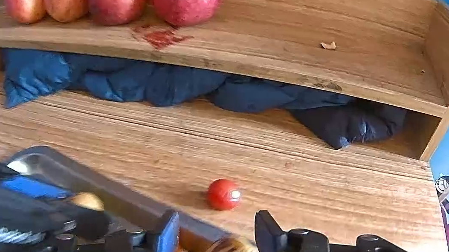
Before I pick it up, is the small red tomato-like fruit @ (224, 194) wider than 0.01 meters?
yes
Estimate the true distance between the small red tomato-like fruit @ (224, 194) and the dark blue cloth @ (342, 119). Use metres. Reply in plain English.
Roughly 0.137 meters in a straight line.
At what distance from the camera does the dark blue cloth @ (342, 119) appear? Use metres. Reply in plain English.
0.282 meters or so.
